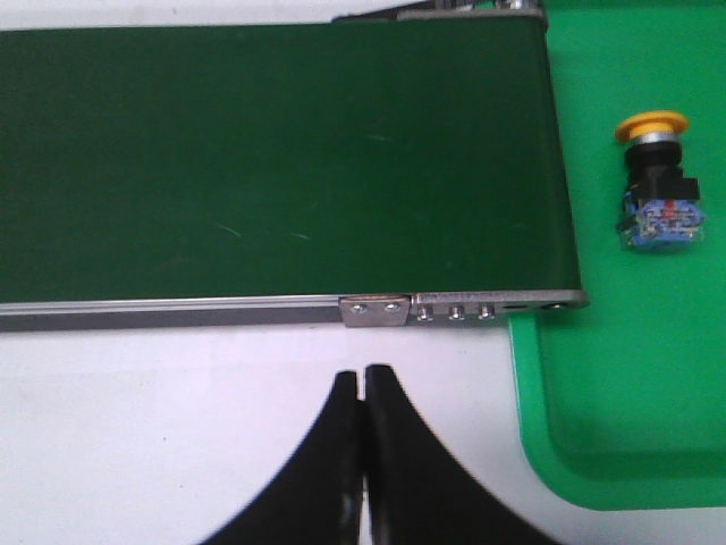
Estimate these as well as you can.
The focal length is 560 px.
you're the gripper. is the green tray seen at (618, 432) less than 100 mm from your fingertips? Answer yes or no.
No

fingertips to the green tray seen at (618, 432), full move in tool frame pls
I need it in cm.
It's 13.5 cm right, 12.2 cm down and 15.3 cm forward in the gripper's frame.

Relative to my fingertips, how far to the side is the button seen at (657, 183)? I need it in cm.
Should be 15.8 cm right.

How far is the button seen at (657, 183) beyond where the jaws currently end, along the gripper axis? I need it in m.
Looks like 0.205 m.

